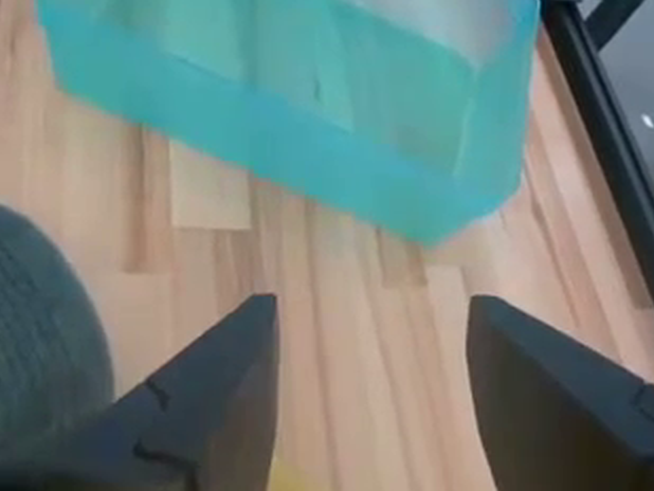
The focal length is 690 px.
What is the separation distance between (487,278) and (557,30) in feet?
0.781

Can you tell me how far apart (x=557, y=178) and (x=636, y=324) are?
104 mm

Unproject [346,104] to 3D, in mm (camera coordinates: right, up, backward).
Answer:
(12, 88, -423)

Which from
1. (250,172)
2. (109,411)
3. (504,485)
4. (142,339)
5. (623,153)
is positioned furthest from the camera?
(623,153)

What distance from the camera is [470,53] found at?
1.565ft

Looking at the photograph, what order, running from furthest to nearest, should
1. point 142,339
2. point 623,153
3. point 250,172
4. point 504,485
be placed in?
point 623,153 > point 250,172 > point 142,339 > point 504,485

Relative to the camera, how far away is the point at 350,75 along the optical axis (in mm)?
436

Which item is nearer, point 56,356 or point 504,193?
point 56,356

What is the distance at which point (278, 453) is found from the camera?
0.311 metres

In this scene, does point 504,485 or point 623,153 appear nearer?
point 504,485

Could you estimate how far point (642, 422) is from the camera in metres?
0.068

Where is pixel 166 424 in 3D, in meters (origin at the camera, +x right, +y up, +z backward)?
(-0.015, -0.017, -0.065)

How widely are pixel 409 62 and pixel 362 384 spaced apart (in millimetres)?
229

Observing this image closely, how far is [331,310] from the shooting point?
1.157ft

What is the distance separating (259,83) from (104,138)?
0.330 ft

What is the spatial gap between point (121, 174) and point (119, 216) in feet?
0.083

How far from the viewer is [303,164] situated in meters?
0.357

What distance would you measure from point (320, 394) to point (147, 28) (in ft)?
0.769

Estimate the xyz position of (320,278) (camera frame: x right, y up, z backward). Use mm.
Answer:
(-3, -17, -359)

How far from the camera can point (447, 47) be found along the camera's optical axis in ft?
1.571

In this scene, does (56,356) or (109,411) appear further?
(56,356)

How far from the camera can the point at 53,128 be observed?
350 millimetres

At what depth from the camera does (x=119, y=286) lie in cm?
32.2
